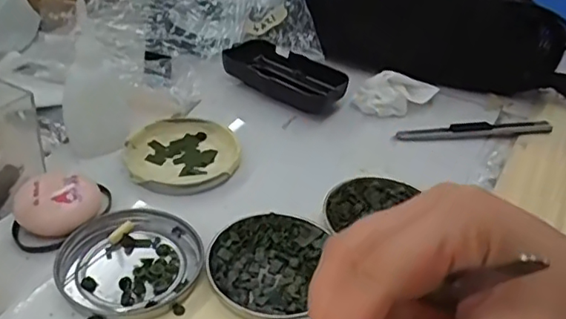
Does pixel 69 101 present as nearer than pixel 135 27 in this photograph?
Yes

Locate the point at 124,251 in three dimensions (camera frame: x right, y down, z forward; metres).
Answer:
(-0.094, 0.055, 0.342)

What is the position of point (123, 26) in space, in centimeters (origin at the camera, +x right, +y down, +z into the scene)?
(-14.5, -12.1, 52.3)

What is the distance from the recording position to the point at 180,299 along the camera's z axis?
314 mm

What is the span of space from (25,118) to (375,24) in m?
0.34

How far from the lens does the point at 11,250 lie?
1.081 ft

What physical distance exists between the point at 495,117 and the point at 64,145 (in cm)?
35.6

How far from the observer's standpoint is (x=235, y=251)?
1.110 feet

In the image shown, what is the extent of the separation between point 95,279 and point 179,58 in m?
0.25

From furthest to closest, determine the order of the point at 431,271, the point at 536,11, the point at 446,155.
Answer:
1. the point at 536,11
2. the point at 446,155
3. the point at 431,271

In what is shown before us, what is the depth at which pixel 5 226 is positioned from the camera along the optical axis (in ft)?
1.12

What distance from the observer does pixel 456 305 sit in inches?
7.81

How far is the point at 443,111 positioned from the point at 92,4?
33.1 cm

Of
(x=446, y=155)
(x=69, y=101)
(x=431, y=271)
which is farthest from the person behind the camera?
(x=446, y=155)

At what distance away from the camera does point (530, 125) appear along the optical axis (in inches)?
18.68

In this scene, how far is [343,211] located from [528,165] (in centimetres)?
16.2

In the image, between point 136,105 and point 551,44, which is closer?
point 136,105

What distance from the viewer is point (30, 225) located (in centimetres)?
33.5

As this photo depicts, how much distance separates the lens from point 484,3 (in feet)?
1.61

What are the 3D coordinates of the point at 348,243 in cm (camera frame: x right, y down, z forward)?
(2.3, 2.9, 20.0)

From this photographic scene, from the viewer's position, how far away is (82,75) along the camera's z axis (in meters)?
0.39

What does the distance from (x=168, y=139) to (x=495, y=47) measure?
29.6cm

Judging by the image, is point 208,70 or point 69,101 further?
point 208,70
